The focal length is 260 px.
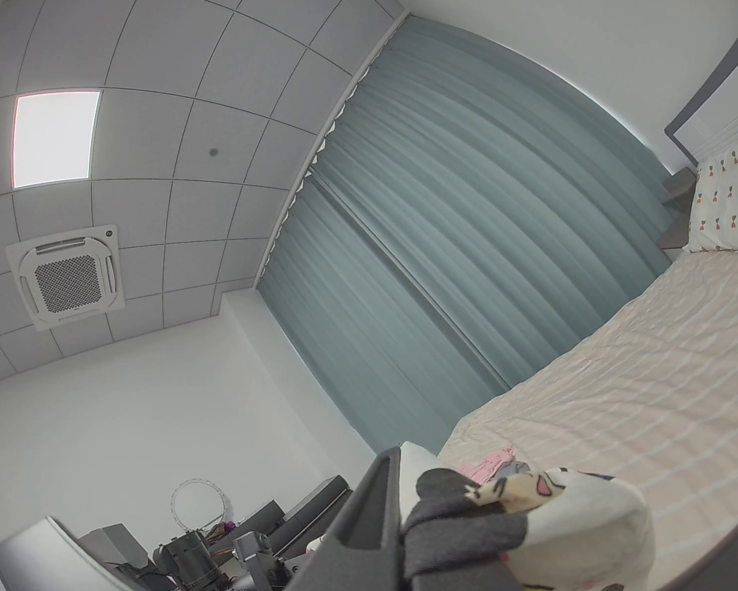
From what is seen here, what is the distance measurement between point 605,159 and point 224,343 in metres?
3.819

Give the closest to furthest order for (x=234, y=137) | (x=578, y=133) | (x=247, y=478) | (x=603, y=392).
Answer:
(x=603, y=392) → (x=578, y=133) → (x=234, y=137) → (x=247, y=478)

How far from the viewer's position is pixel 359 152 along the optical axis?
1967 mm

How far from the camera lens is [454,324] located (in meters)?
1.712

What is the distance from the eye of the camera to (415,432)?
2.078 metres

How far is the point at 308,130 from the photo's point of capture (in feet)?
6.695

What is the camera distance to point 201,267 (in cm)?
237.8

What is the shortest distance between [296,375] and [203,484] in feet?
4.635

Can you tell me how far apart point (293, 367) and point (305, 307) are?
2.223 ft

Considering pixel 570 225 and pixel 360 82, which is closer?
pixel 570 225

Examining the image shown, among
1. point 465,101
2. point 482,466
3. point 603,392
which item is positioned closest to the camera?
point 603,392

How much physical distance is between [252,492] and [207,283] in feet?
7.105

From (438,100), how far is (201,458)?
3.496m

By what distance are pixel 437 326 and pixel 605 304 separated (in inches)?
44.04

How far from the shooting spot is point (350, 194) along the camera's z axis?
2.087m

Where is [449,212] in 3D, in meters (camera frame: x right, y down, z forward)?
(0.526, -0.560, 1.621)

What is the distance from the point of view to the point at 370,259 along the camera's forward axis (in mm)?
2065

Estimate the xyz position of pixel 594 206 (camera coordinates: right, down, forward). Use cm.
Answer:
(124.6, -53.1, 108.2)

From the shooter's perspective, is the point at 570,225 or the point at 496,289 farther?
the point at 496,289

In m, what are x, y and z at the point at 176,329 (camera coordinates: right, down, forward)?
(-2.269, 0.347, 2.609)

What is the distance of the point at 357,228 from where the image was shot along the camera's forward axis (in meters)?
2.091

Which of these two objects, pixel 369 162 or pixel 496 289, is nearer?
pixel 496 289

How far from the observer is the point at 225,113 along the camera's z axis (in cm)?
147.3
